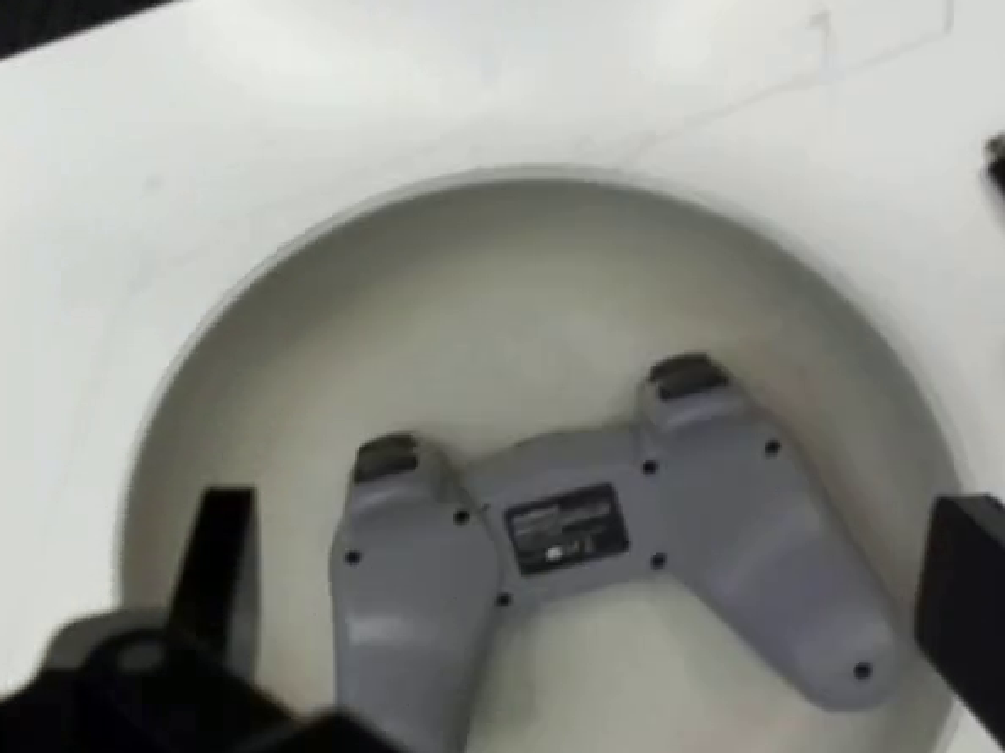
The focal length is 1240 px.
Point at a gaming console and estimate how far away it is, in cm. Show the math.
Position in the image: (586, 538)
Opposite edges: (332, 598), (834, 522)
Size in the image = sqrt((834 - 332)**2 + (598 - 522)**2) = 508 px
Actual size ~ 13.1 cm
Depth = focal length * actual size / size in the image = 1240 * 13.1 / 508 = 32.0 cm
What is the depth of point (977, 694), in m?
0.15
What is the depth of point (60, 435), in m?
0.38
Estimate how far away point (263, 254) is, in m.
0.36
